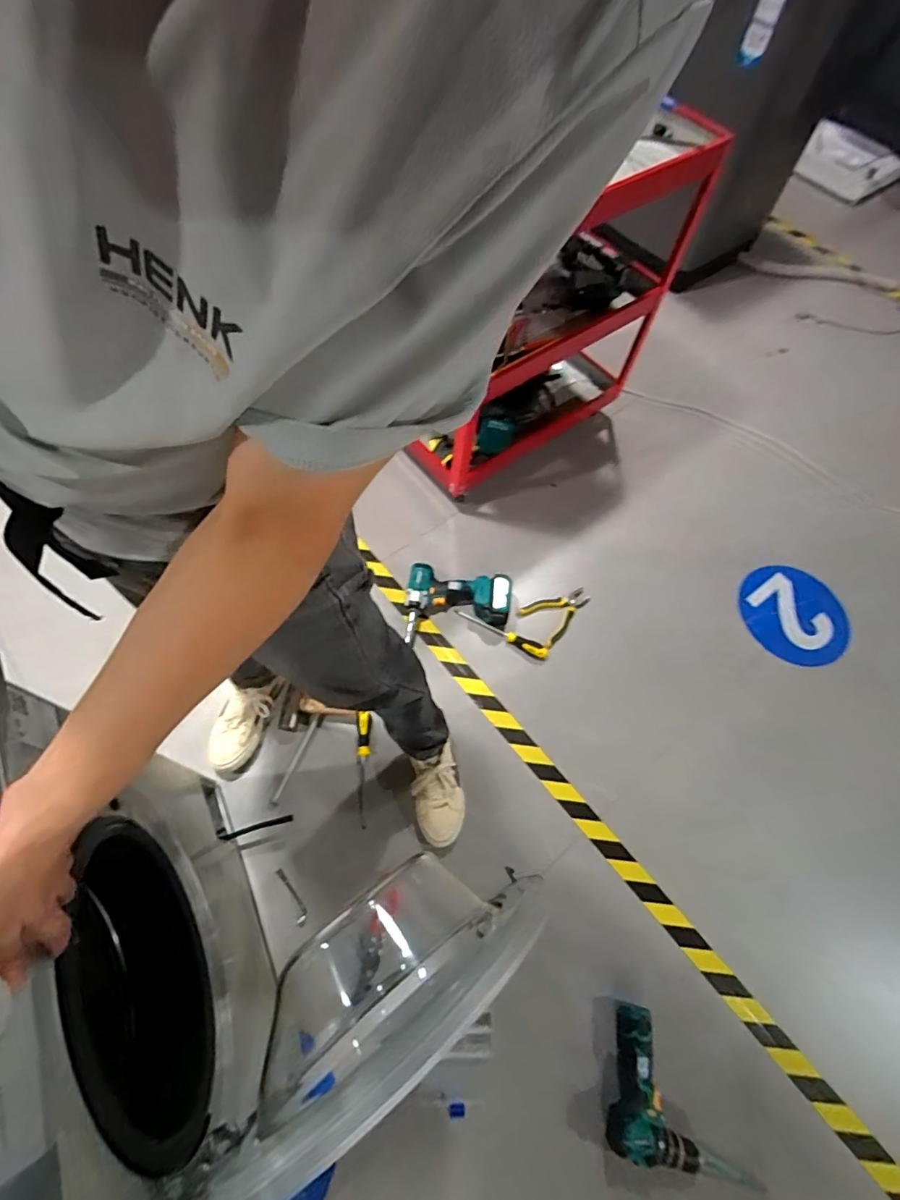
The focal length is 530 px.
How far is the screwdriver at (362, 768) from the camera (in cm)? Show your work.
Edges: (363, 711), (363, 829)
Physical span across the line of sight ≈ 25.1 cm
Apparent span = 829 − 711 = 118 px
Distance = focal length × physical span ÷ apparent span = 530 × 25.1 ÷ 118 = 112.7 cm
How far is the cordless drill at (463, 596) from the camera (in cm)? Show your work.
Edges: (404, 601), (512, 601)
Physical span across the line of sight ≈ 27.0 cm
Apparent span = 512 − 404 = 108 px
Distance = focal length × physical span ÷ apparent span = 530 × 27.0 ÷ 108 = 132.5 cm
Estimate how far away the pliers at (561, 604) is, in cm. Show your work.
Edges: (520, 618), (578, 588)
Physical span across the line of sight ≈ 16.5 cm
Apparent span = √((578 − 520)² + (618 − 588)²) = 65 px
Distance = focal length × physical span ÷ apparent span = 530 × 16.5 ÷ 65 = 134.5 cm
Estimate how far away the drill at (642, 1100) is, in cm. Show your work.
Edges: (621, 1002), (738, 1185)
Physical span across the line of sight ≈ 36.3 cm
Apparent span = √((738 − 621)² + (1185 − 1002)²) = 217 px
Distance = focal length × physical span ÷ apparent span = 530 × 36.3 ÷ 217 = 88.7 cm
